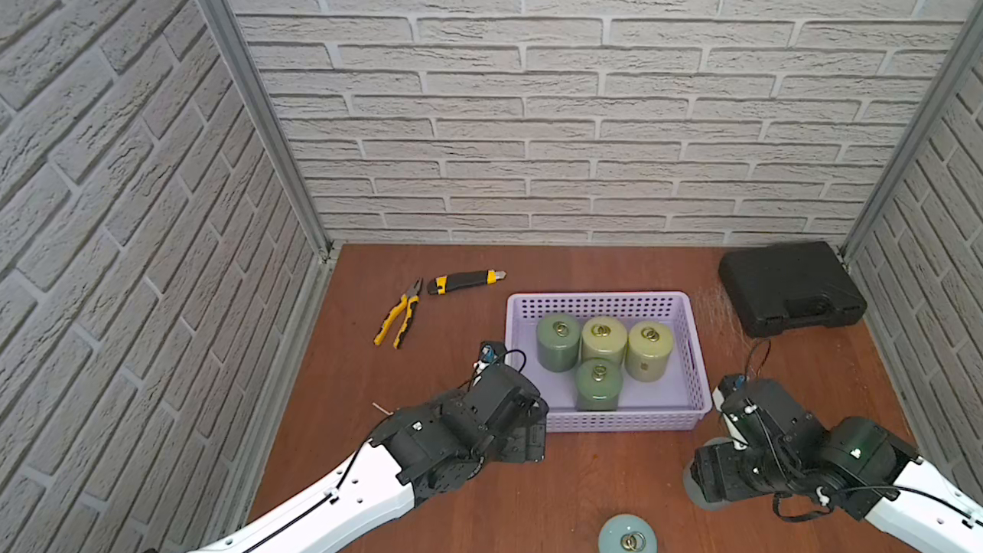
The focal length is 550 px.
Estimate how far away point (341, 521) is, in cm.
46.1
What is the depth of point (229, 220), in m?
0.921
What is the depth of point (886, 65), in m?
0.949
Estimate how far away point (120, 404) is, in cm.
69.1
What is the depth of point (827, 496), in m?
0.511
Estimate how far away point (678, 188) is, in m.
1.154
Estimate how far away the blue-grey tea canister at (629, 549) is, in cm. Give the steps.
Real size ≈ 8.1 cm
Opposite edges: (599, 549), (659, 549)
Apparent size = 659 − 599 = 60 px
Depth = focal length × real size / apparent size = 550 × 8.1 / 60 = 74.2 cm
